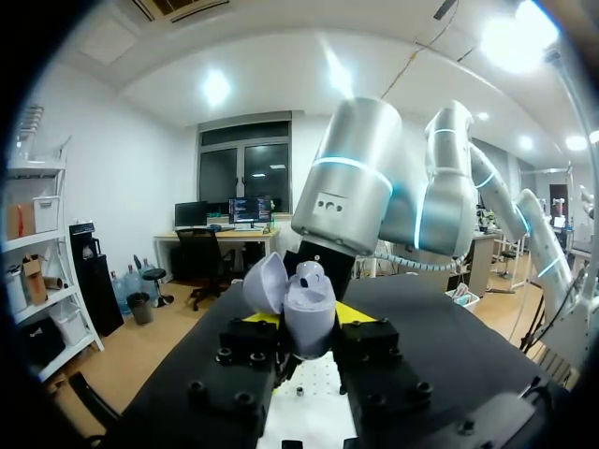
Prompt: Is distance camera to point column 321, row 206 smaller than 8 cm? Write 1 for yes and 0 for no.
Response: 0

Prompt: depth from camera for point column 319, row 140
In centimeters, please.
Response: 272.7 cm

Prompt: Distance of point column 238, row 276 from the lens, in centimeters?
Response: 240.3 cm

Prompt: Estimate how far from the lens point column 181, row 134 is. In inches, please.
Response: 99.9 in

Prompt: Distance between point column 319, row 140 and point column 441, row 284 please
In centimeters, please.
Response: 245.3 cm

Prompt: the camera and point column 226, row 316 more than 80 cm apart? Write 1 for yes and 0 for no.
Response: 0

